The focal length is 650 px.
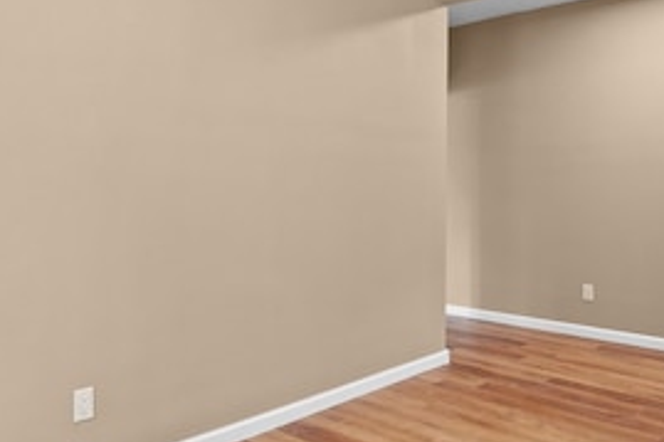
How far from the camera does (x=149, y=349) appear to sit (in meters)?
2.77

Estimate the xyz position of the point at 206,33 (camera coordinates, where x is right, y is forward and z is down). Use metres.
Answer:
(-0.57, 2.87, -0.86)

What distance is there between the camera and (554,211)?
5352mm

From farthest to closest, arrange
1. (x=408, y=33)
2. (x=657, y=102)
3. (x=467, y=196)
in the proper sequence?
(x=467, y=196), (x=657, y=102), (x=408, y=33)

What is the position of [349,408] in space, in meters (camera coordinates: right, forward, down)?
(0.09, 3.59, 1.00)

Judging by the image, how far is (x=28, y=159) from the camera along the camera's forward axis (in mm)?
2334

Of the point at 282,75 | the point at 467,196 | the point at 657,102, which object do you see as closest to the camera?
the point at 282,75

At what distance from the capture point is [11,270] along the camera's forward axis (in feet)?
7.60

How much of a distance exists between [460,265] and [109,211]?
4.02m

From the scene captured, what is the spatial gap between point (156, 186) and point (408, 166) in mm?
1795

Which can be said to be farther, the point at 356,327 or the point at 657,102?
the point at 657,102

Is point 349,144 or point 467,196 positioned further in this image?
point 467,196

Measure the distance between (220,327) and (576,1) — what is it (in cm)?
393

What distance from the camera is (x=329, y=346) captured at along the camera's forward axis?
3595 mm

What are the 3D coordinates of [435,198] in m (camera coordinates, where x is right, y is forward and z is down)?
(0.68, 4.25, -0.16)

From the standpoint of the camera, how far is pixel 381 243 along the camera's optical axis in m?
3.89

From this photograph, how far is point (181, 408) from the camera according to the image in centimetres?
290

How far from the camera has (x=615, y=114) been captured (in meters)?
4.98

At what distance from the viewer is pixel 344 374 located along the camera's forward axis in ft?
12.1

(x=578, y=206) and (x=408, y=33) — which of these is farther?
(x=578, y=206)

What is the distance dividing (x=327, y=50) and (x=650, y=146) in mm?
2776

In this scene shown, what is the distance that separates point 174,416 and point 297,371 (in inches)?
29.6

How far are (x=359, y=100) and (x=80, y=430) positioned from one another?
7.17 ft
